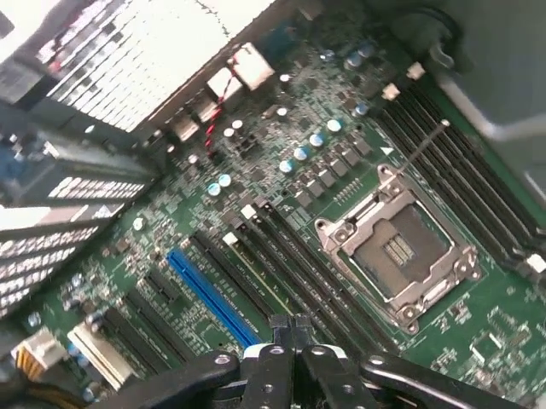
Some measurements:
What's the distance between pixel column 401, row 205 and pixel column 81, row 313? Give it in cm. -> 22.9 cm.
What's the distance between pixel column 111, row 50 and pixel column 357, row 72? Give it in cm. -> 15.5 cm.
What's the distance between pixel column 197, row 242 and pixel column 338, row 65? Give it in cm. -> 14.9 cm.
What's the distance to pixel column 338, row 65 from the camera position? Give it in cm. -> 22.2 cm.
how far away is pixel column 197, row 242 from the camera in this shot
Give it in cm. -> 21.8 cm.
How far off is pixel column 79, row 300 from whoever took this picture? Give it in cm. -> 23.0 cm.
